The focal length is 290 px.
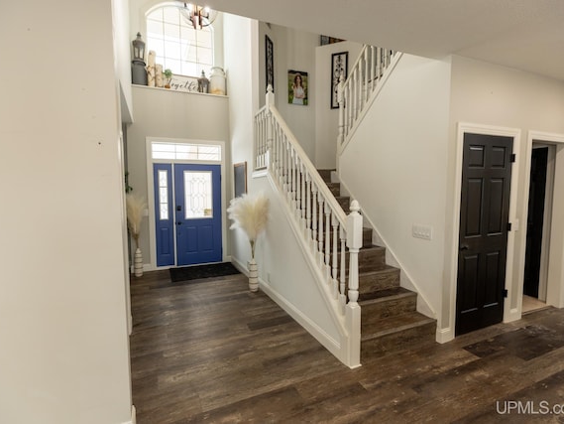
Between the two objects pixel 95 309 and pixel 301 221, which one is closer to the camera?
pixel 95 309

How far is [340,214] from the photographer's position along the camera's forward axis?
2.60m

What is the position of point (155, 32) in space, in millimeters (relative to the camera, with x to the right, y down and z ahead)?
(-2463, -3471, 5448)

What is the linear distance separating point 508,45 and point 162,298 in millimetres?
4696

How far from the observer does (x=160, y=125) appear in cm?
525

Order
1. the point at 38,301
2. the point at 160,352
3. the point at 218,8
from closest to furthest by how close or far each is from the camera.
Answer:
1. the point at 38,301
2. the point at 218,8
3. the point at 160,352

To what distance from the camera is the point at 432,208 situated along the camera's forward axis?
286 centimetres

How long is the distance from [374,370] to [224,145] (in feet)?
15.3

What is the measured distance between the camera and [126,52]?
413 cm

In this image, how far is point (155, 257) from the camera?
534 centimetres

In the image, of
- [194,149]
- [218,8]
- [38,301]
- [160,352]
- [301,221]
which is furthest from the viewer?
[194,149]

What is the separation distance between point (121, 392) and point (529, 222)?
5.06 metres

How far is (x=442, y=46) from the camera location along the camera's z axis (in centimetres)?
250

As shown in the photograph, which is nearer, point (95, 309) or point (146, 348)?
point (95, 309)

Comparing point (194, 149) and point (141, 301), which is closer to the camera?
point (141, 301)

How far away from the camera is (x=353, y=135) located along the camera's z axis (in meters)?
3.83

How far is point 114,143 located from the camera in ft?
5.32

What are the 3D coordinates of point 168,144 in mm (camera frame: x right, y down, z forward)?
(-2178, -1284, 5371)

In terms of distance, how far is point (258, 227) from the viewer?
4.13m

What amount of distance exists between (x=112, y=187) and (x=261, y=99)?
11.9 ft

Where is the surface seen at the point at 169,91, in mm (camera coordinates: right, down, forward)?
(-2106, -2247, 5288)

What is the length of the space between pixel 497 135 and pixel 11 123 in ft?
13.0

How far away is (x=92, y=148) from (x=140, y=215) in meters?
3.61
